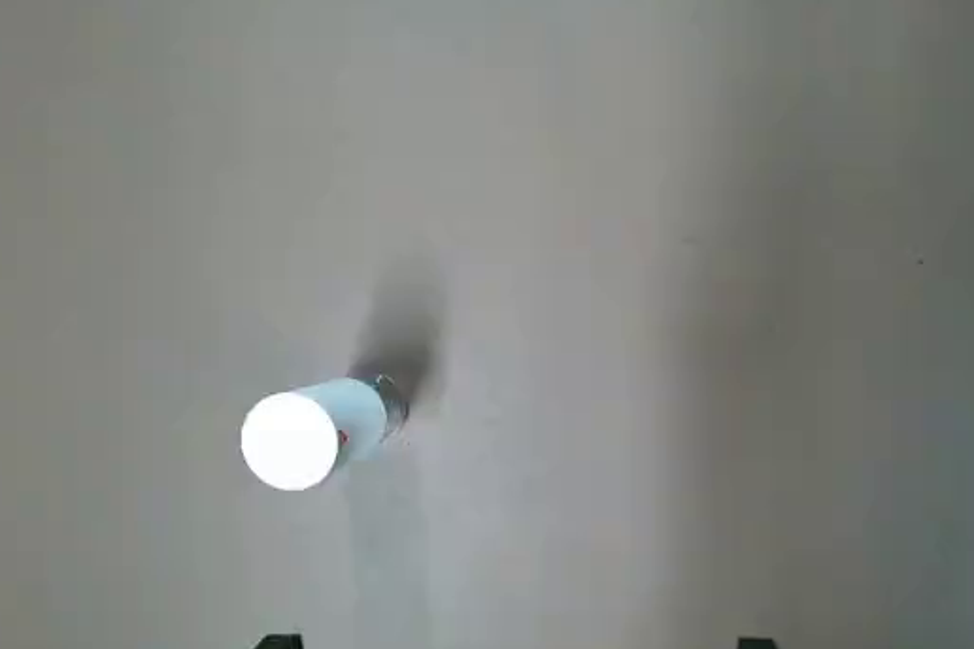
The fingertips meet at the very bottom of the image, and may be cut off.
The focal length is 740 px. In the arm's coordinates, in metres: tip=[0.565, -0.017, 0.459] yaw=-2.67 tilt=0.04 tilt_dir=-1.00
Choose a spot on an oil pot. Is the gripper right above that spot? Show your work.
Oil pot: at (308, 432)
Where the gripper would land: (565, 423)
Error right in the image: about -0.152 m
Error up in the image: about 0.012 m
Image right, in the arm's axes = (cos(yaw), sin(yaw)) = (cos(-2.67), sin(-2.67)) = (-0.891, -0.454)
Image up, in the arm's axes = (-sin(yaw), cos(yaw)) = (0.454, -0.891)
Move = error right * image right + error up * image up = -0.152 * (-0.891, -0.454) + 0.012 * (0.454, -0.891) = (0.141, 0.058) m
Target = tip + move = (0.565, -0.017) + (0.141, 0.058) = (0.706, 0.041) m
Length of the move = sqrt(0.141^2 + 0.058^2) = 0.152 m
Lined up (within 0.02 m)? 0.152 >= 0.02, so no
